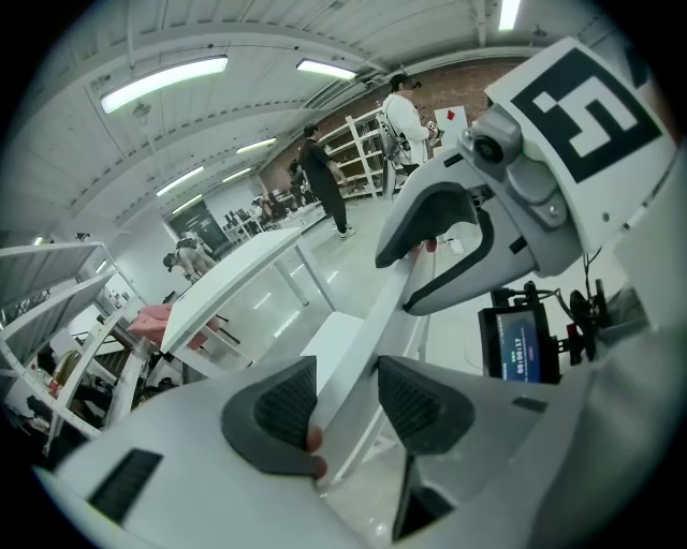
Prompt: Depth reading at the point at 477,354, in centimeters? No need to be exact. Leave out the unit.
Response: 69

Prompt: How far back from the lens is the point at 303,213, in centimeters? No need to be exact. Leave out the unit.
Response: 339

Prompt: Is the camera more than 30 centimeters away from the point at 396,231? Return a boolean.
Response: False

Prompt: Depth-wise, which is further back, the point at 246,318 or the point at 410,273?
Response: point at 246,318

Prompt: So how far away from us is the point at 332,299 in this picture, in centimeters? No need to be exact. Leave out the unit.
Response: 107

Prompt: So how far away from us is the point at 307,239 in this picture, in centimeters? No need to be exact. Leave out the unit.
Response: 308

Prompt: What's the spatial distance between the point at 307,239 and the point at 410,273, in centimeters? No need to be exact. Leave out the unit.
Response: 311

